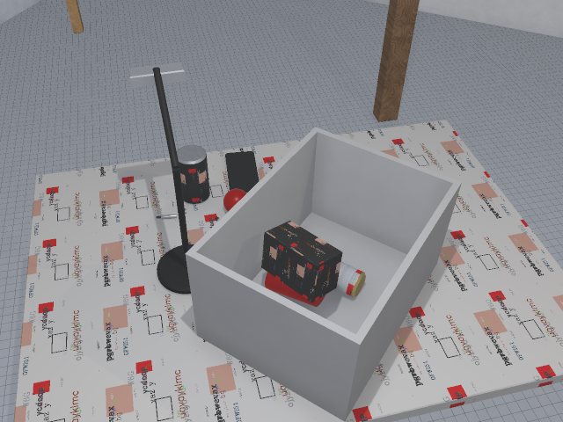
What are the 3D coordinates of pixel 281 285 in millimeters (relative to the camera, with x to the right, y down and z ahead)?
(-1, 136, 1061)

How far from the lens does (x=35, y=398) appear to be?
0.95 metres

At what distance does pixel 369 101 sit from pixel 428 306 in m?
1.96

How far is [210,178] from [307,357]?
0.60m

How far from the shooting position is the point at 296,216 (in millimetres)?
1210

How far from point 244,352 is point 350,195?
0.39 metres

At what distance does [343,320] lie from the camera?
1069 millimetres

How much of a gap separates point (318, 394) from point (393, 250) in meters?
0.39

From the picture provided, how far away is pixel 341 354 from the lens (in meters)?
0.82

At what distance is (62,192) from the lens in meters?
1.31

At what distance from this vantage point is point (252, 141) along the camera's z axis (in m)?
2.65

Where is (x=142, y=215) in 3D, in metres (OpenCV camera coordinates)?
(-0.302, 0.011, 1.263)

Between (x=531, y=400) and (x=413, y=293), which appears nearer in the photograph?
(x=413, y=293)

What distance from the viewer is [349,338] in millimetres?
786

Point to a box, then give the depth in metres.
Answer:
(301, 260), 0.956 metres

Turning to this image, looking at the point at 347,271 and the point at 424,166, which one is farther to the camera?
the point at 424,166

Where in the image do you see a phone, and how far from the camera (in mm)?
(241, 170), 1366 mm

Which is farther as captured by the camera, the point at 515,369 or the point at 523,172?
the point at 523,172

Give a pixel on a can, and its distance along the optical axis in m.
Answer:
[193, 173], 1.227 m

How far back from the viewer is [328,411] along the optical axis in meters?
0.94
